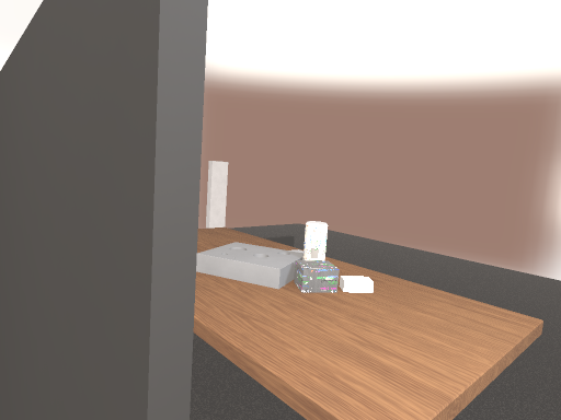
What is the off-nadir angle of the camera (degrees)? 84°
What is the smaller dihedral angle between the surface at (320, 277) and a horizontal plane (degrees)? 90°
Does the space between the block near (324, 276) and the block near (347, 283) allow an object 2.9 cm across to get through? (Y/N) N
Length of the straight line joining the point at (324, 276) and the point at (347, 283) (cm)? 5.8 cm
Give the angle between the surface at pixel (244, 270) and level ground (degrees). 90°
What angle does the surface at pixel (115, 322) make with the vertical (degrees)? 0°
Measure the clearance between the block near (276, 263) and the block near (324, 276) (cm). 0.8 cm
